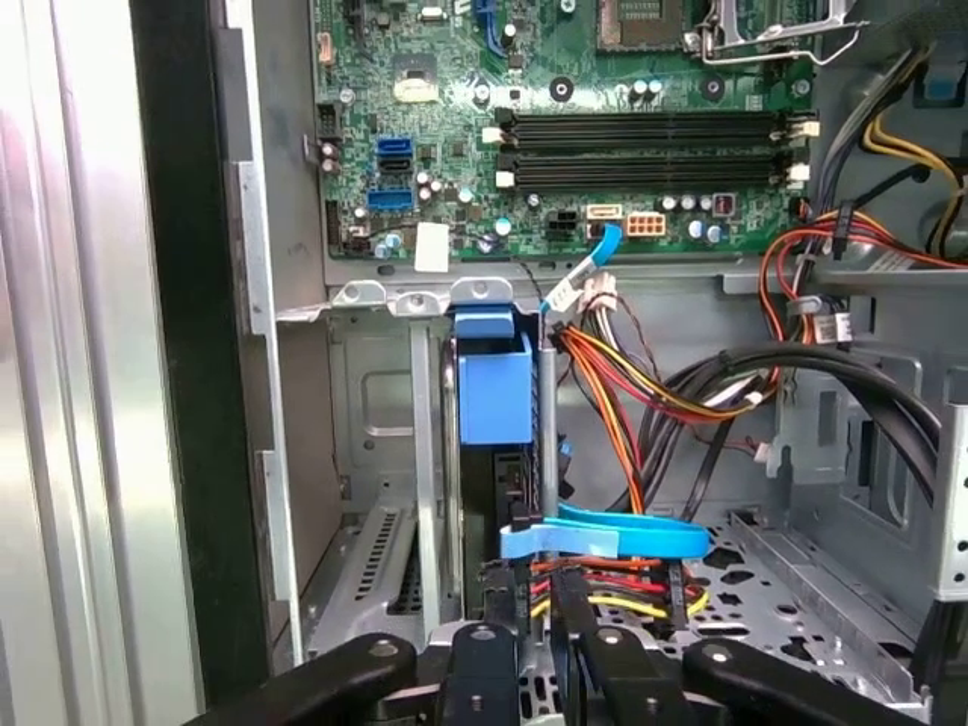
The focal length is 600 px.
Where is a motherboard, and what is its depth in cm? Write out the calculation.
Location: (502, 127)
Opposite edges: (318, 130), (815, 130)
Size in pixels = 815 − 318 = 497 px
Physical size ≈ 24.2 cm
Distance from the camera = focal length × physical size ÷ size in pixels = 600 × 24.2 ÷ 497 = 29.2 cm
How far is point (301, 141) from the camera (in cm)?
27.5
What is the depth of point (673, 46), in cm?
29.5
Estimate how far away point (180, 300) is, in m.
0.154
